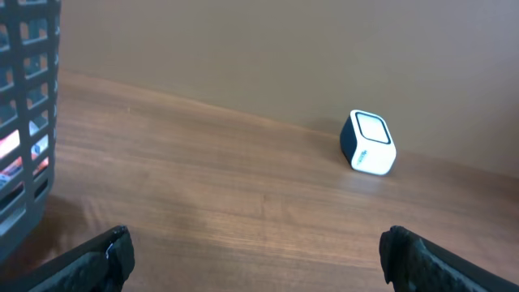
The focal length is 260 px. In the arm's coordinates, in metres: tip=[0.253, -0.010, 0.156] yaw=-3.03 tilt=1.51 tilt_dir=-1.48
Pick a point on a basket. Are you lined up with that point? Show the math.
Basket: pixel (29, 17)
Going straight down, the gripper lands: below the image
Gap right in the image ≈ -0.152 m
Gap up in the image ≈ 0.110 m
Image right, in the arm's axes = (cos(yaw), sin(yaw)) = (cos(-3.03), sin(-3.03)) = (-0.994, -0.111)
Image up, in the arm's axes = (-sin(yaw), cos(yaw)) = (0.111, -0.994)
Move = gap right × image right + gap up × image up = -0.152 × (-0.994, -0.111) + 0.110 × (0.111, -0.994) = (0.163, -0.092) m
Target = tip + move = (0.253, -0.010) + (0.163, -0.092) = (0.416, -0.102) m
Distance to move = √(0.163² + (-0.092)²) = 0.187 m
Lined up (within 0.02 m)? 0.187 ≥ 0.02, so no
